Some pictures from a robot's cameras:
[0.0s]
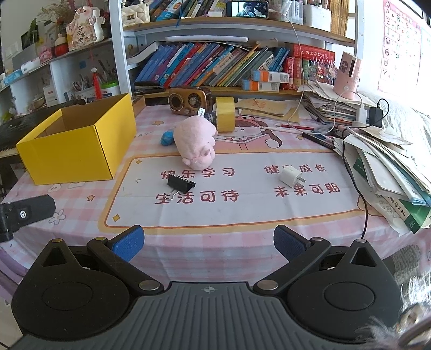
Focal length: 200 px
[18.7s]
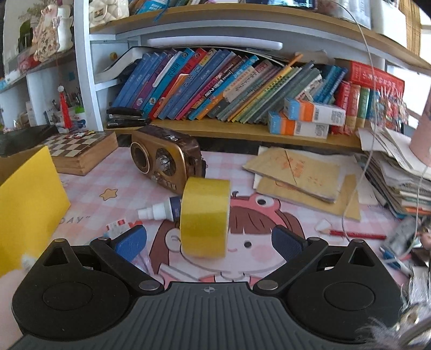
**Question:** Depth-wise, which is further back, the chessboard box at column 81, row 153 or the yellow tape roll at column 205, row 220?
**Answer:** The chessboard box.

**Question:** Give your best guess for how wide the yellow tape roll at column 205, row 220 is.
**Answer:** About 44 millimetres.

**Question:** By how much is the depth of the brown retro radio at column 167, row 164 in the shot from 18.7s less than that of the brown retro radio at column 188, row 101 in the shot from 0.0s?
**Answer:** 278 millimetres.

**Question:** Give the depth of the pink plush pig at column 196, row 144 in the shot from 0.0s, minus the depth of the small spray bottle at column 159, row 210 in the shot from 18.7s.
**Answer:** 90 millimetres.

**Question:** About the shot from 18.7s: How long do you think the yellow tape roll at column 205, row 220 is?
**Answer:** About 81 millimetres.

